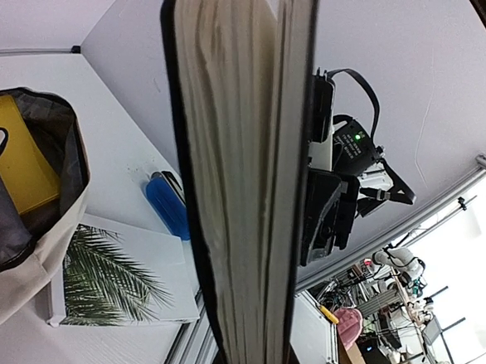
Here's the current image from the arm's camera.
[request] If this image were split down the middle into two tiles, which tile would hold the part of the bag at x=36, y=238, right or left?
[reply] left
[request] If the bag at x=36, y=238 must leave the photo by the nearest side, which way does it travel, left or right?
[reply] left
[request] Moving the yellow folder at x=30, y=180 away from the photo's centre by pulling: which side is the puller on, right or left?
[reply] left
